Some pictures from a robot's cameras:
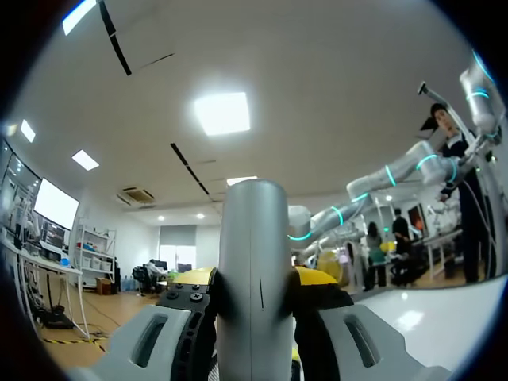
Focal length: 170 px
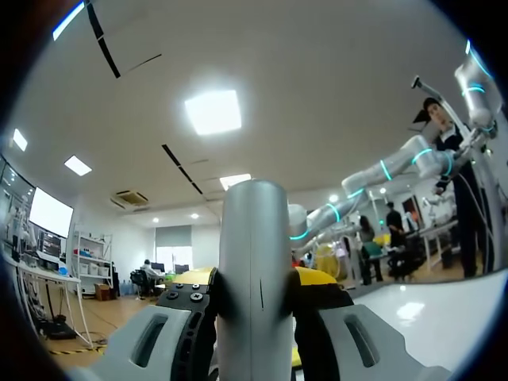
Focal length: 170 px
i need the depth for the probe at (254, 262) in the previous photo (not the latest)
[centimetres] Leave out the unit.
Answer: 8
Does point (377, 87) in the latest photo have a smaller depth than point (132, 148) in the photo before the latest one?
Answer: Yes.
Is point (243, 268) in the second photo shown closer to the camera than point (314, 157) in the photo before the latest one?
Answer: Yes.
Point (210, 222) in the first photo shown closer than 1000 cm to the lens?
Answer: Yes.
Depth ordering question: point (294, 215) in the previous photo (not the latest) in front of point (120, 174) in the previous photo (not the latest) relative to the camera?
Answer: Yes.
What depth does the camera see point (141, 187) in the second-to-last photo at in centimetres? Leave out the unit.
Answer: 312
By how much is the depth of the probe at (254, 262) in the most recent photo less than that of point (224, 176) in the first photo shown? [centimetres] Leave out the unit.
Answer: 307
